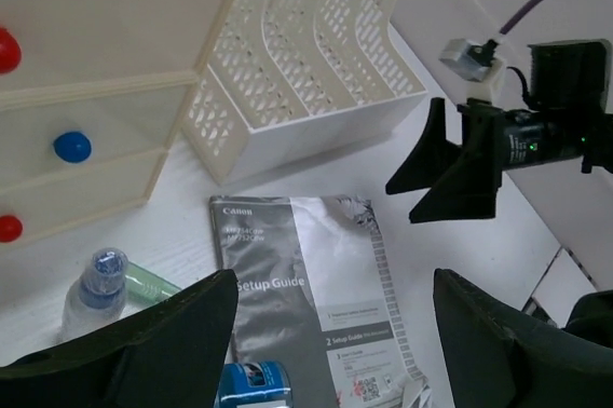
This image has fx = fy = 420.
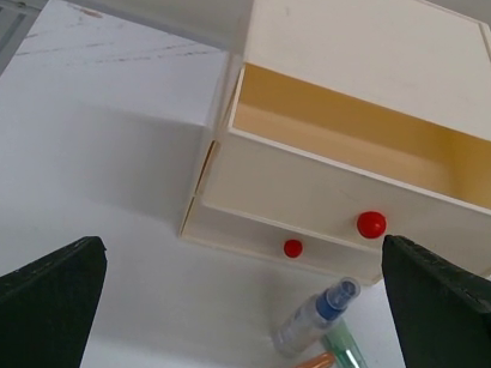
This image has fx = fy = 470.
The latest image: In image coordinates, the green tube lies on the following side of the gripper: right.
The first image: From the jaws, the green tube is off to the left as seen in the photo.
